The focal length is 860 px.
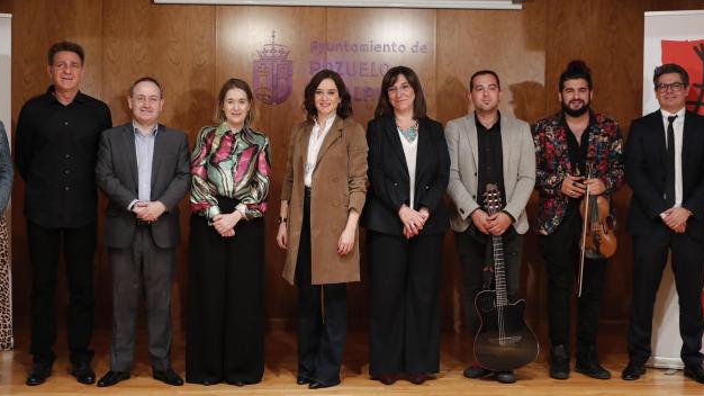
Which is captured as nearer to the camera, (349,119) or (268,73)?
(349,119)

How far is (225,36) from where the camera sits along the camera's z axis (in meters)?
6.11

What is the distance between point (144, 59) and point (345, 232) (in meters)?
2.45

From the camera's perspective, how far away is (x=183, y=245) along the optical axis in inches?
244

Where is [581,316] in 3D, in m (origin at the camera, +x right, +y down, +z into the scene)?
(1.28, 0.66, 4.85)

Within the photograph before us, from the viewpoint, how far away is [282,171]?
20.3ft

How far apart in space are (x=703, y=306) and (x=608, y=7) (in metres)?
2.37

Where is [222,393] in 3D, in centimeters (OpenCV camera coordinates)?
(-67, 100, 437)

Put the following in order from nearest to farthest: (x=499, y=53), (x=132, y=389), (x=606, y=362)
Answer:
(x=132, y=389) → (x=606, y=362) → (x=499, y=53)

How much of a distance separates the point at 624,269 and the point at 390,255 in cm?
247

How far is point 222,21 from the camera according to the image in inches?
240

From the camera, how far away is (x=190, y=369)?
14.8 feet

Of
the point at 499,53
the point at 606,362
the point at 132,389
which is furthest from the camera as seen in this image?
the point at 499,53

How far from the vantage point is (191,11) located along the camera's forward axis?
6.10 metres

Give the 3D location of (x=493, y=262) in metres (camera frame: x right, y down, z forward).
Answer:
(0.76, 0.35, 4.70)

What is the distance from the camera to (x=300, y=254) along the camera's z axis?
455cm

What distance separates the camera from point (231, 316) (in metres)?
4.50

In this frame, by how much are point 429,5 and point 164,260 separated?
279 cm

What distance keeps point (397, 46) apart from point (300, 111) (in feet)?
2.73

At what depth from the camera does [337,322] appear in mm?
4560

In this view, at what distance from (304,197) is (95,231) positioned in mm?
1159

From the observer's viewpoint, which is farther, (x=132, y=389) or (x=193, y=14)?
(x=193, y=14)

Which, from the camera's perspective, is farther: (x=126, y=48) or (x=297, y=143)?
(x=126, y=48)
